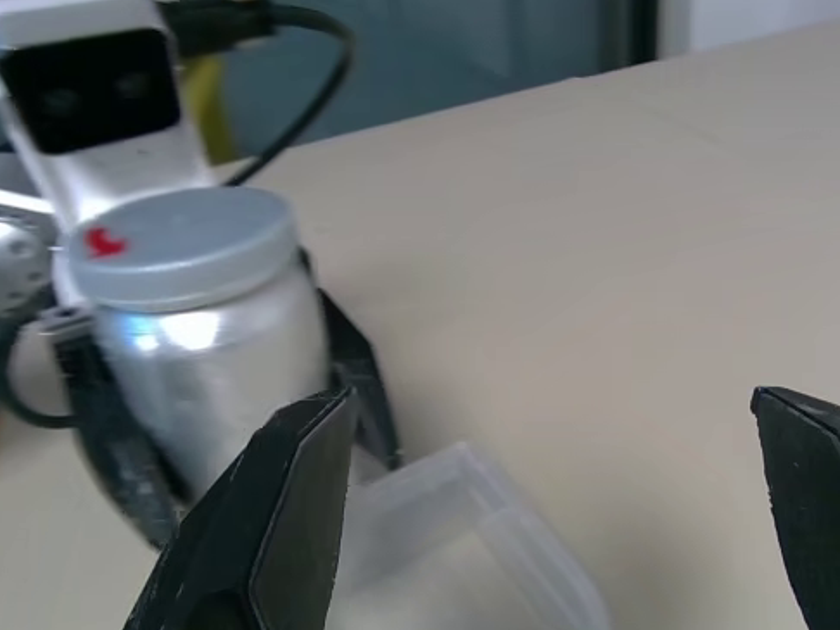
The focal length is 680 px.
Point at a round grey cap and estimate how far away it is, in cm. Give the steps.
Location: (194, 247)
Edge pixels: (72, 272), (294, 228)
Size in pixels = √((294 - 72)² + (272 - 228)²) = 226 px
Real size ≈ 4.6 cm
Distance from the camera = focal length × real size / size in pixels = 680 × 4.6 / 226 = 13.8 cm
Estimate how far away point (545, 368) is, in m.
0.364
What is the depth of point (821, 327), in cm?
37.0
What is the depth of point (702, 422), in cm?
32.1
